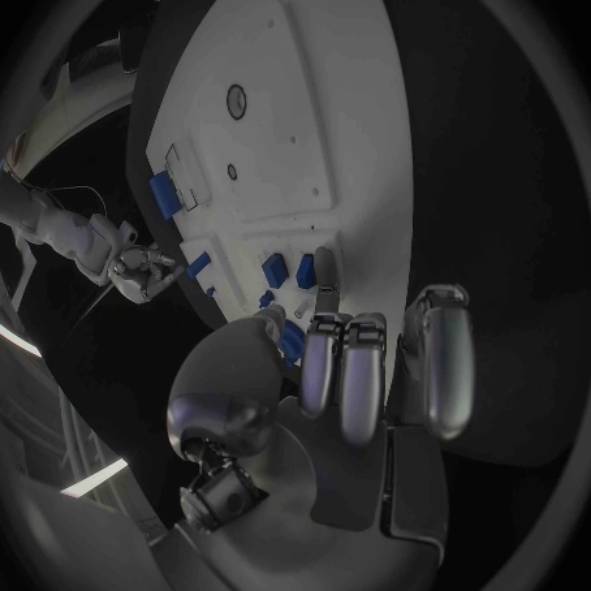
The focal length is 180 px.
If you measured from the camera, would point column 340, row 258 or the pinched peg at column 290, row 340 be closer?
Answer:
point column 340, row 258
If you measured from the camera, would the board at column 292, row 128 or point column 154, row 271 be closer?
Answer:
board at column 292, row 128
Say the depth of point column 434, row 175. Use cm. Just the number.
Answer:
6.9
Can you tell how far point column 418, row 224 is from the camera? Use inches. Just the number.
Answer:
3.5
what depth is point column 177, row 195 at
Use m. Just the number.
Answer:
0.220
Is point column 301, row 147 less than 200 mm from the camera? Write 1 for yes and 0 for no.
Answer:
1
